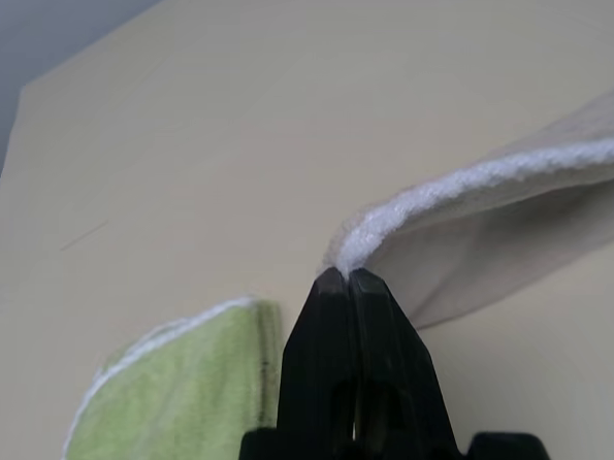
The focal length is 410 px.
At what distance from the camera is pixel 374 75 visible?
32.0cm

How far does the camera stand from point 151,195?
0.35m

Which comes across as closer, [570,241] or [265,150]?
[570,241]

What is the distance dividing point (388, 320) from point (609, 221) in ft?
0.49

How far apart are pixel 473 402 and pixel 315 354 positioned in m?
0.13

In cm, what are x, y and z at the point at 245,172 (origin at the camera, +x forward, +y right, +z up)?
(31.9, -4.8, 4.4)

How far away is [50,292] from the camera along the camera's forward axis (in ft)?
1.10

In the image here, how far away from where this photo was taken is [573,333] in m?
0.18

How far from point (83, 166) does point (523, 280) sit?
16.74 inches

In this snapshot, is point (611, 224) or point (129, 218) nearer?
point (611, 224)

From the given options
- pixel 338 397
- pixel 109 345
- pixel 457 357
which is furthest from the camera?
pixel 109 345

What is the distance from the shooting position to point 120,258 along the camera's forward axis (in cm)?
32.2

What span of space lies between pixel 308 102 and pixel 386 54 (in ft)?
0.24

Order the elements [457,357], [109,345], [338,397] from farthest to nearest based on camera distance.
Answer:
[109,345] > [457,357] > [338,397]

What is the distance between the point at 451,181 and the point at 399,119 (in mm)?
159

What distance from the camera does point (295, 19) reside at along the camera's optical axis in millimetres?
419

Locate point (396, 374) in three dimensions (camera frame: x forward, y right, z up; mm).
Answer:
(77, 17, -28)

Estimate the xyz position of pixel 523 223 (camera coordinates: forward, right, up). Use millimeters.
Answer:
(182, 97, 3)

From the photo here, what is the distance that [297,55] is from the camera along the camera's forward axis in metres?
0.38

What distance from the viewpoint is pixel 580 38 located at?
261 mm

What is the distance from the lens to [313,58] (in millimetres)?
368

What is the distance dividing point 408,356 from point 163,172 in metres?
0.33
